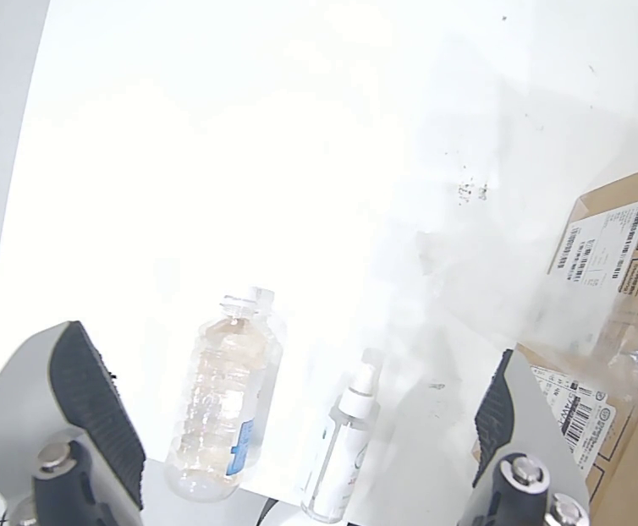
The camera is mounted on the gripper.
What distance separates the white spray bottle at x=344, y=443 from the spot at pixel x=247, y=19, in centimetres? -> 36.4 cm.
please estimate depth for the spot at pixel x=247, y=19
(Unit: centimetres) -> 36.9 cm.
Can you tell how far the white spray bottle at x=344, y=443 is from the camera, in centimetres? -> 31.2 cm.
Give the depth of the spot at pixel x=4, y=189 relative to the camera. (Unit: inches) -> 40.2 in.
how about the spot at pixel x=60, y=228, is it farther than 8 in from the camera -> Yes.
